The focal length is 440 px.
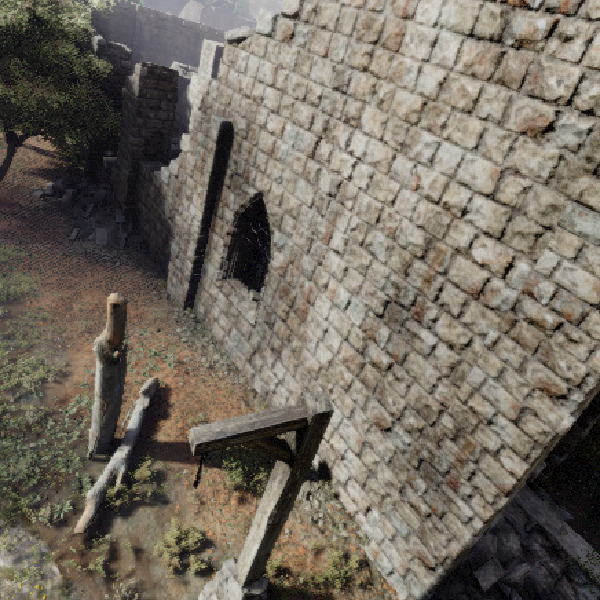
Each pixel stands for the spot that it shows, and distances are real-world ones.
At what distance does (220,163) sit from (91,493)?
7.83 meters

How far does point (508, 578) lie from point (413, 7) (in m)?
10.4

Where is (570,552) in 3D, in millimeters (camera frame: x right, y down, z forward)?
(5886, 5400, 10028)

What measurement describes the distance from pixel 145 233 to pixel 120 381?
8781mm

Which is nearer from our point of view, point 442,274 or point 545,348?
point 545,348

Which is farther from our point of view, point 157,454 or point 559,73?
point 157,454

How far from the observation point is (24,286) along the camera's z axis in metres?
12.8

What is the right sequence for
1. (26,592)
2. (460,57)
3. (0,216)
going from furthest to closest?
(0,216) > (26,592) > (460,57)

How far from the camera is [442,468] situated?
7276 mm

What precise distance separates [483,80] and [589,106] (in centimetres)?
149

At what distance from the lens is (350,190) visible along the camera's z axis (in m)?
8.24

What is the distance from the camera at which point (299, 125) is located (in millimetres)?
8997

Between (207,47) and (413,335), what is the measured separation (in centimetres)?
1830

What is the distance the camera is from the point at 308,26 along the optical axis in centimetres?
824

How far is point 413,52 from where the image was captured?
21.8 ft

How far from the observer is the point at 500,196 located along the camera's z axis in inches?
238

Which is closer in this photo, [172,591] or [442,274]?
[442,274]

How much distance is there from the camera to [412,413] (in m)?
7.94

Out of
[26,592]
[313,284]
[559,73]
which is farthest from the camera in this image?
[313,284]

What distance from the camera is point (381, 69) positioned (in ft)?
23.5

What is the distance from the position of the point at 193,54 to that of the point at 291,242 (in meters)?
25.0

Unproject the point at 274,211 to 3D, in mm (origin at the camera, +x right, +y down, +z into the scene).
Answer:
(-585, -2131, 10171)

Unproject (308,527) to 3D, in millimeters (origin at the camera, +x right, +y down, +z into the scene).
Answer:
(192, 4365, 9095)
